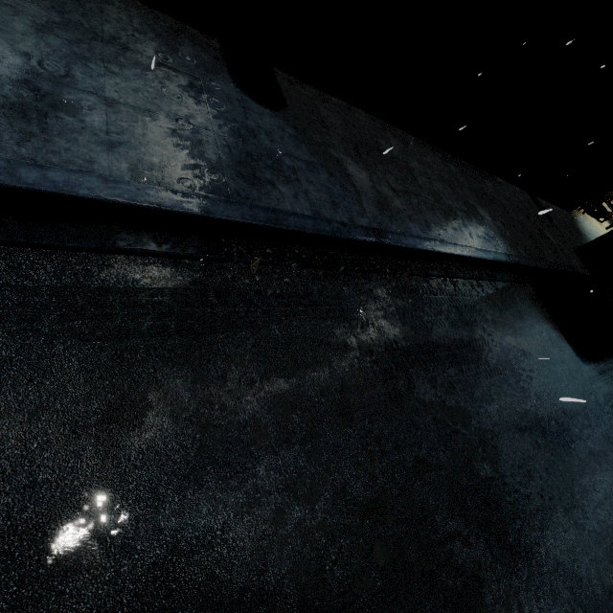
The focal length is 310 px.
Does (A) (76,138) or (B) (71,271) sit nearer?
(B) (71,271)

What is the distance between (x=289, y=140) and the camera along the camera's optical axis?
204 inches

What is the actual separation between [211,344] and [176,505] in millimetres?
1330

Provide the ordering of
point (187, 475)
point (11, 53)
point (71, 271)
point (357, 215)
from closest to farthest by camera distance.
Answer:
point (187, 475), point (71, 271), point (11, 53), point (357, 215)

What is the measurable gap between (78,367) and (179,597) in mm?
1769

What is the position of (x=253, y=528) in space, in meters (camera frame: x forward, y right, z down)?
(2.46, -0.43, 1.78)

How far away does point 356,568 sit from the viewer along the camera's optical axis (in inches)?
106

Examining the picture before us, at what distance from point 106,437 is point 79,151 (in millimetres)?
2690

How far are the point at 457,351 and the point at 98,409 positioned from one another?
16.4ft

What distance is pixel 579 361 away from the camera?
775cm

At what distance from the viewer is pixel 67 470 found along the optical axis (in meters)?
2.07

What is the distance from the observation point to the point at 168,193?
3271mm

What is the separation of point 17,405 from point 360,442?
9.73ft

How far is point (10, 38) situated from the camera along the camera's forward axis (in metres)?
3.23

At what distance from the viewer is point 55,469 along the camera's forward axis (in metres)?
2.04

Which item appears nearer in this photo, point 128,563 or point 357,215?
point 128,563

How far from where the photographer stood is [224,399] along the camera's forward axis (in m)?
2.82

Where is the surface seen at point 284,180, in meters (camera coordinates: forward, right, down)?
(4.53, -0.32, -1.86)

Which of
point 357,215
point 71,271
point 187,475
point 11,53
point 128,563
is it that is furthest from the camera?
point 357,215

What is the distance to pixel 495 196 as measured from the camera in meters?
10.3

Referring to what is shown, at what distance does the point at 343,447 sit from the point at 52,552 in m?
2.35

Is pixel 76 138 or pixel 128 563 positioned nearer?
pixel 128 563

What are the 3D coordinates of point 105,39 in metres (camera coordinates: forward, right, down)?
(4.01, -2.62, -3.49)
